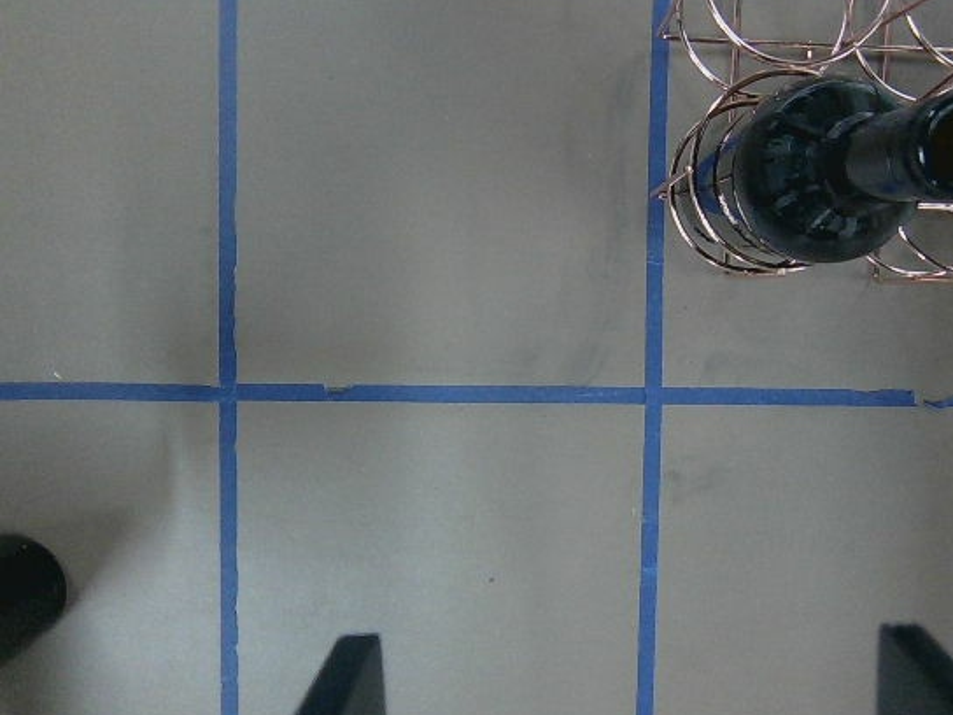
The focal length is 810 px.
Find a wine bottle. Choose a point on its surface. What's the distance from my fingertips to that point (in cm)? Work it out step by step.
Where the fingertips would meet: pixel (625, 646), depth ≈ 16.0 cm
Wine bottle: pixel (834, 167), depth ≈ 27.1 cm
Forward = object depth − fingertip depth = 27.1 − 16.0 = 11.1 cm
Right of the fingertips ≈ 7.7 cm
Down from the fingertips ≈ -11.8 cm
Distance = √(forward² + right² + down²) = √(11.1² + 7.7² + (-11.8)²) = 17.9 cm
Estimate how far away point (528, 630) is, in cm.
47.6
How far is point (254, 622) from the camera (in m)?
0.471
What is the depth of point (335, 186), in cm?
45.8
